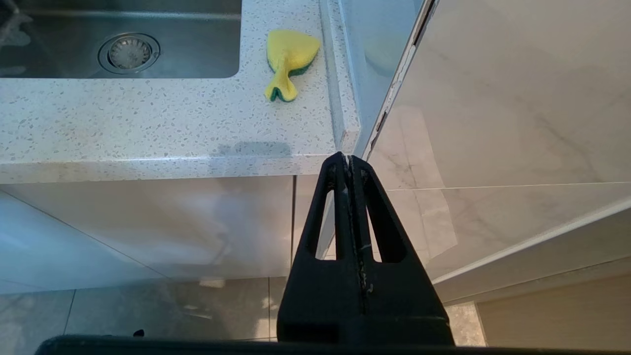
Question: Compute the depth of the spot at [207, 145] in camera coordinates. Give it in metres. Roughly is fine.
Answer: roughly 0.30 metres

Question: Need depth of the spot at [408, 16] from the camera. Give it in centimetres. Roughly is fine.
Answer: roughly 18 centimetres

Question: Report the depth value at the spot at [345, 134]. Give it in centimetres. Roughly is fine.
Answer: roughly 29 centimetres

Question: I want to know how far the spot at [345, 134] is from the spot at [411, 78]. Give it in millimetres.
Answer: roughly 98 millimetres

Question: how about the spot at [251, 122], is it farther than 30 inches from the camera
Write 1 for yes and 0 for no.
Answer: 0

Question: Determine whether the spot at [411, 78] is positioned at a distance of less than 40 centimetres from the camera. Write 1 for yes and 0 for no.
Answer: 1

